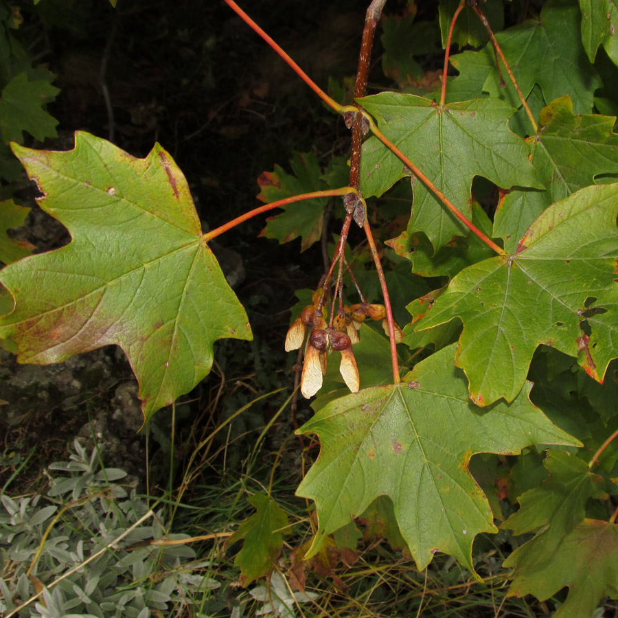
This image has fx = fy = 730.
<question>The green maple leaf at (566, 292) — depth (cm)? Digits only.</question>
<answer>22.5</answer>
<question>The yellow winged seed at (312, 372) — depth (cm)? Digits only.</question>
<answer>23.1</answer>
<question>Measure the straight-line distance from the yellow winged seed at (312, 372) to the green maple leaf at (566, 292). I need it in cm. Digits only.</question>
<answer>8.2</answer>
